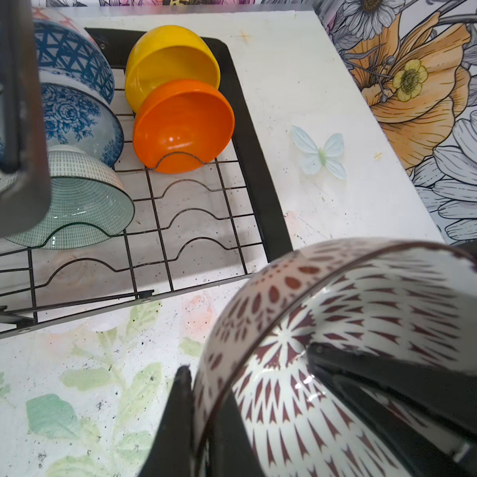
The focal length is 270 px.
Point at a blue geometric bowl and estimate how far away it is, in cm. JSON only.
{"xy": [66, 52], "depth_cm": 22.8}
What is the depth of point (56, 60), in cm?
22.3
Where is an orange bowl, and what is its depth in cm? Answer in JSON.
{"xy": [185, 116], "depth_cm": 30.5}
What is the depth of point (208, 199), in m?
0.35
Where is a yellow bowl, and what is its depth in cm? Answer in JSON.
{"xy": [169, 55], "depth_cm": 28.6}
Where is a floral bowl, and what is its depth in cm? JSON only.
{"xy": [82, 123], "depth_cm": 28.7}
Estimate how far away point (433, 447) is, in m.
0.10
